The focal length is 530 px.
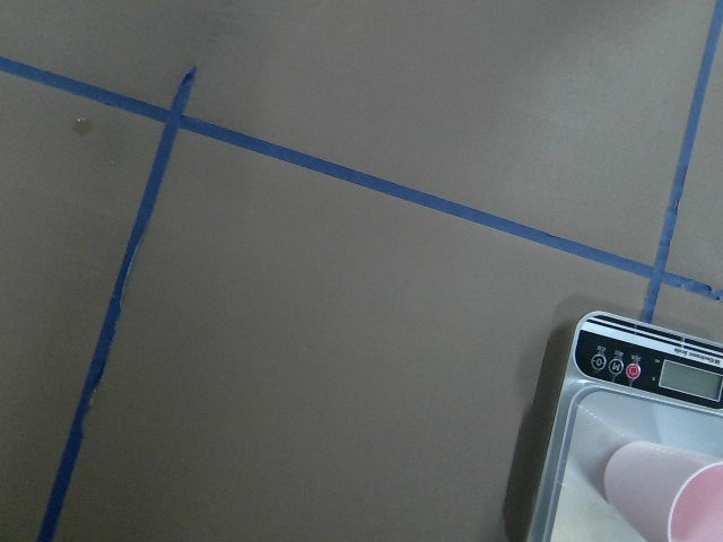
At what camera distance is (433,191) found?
412 millimetres

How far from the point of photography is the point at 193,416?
1.269 feet

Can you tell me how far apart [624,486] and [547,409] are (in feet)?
0.25

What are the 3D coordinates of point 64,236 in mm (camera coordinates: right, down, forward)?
(-215, -27, 379)

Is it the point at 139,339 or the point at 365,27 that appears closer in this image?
the point at 139,339

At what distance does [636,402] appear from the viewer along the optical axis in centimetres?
39.2

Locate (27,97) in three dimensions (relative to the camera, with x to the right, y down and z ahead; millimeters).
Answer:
(-242, -128, 378)

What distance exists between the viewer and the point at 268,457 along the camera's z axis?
39.2 centimetres

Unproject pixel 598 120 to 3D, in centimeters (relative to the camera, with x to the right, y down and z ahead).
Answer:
(19.3, -12.6, 42.9)

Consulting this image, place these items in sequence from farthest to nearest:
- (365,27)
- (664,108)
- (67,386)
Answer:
(664,108) → (365,27) → (67,386)

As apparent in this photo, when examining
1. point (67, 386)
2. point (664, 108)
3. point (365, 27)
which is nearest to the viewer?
point (67, 386)

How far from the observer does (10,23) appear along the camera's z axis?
378 mm

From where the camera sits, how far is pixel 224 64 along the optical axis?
39.5 cm

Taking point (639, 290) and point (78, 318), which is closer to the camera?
point (78, 318)

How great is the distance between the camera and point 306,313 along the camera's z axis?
39.8cm

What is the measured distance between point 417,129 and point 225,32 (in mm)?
163

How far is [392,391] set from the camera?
404 millimetres

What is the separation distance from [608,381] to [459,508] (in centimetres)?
15.2

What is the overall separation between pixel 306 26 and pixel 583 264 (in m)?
0.29

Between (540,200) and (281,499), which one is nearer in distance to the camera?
(281,499)

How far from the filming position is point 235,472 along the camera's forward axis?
0.39 metres

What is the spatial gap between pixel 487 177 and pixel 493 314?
0.11 m

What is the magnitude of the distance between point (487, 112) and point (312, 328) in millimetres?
219
